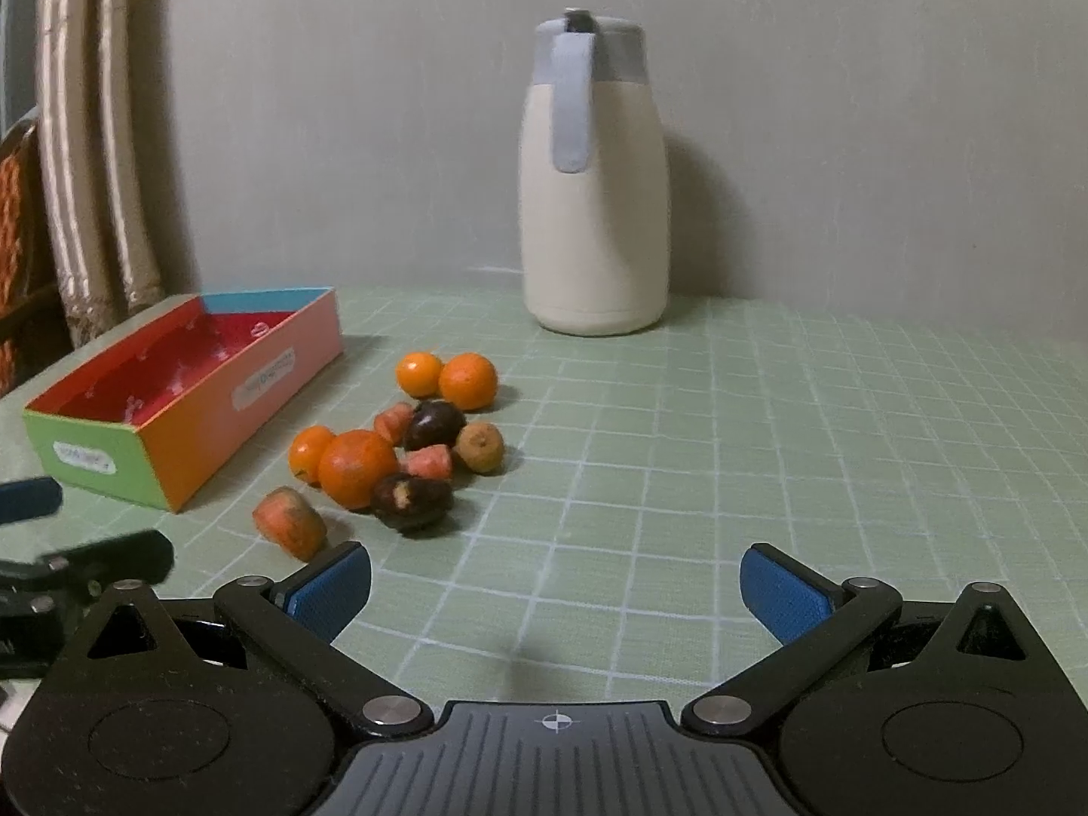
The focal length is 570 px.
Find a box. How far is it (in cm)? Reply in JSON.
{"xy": [208, 385], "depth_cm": 30.0}
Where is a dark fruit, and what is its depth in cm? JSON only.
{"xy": [434, 423], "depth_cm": 30.0}
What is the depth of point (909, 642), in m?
0.075
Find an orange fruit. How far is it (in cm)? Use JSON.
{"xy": [467, 378], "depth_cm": 35.7}
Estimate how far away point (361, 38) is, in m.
0.533
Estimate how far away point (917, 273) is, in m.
0.504
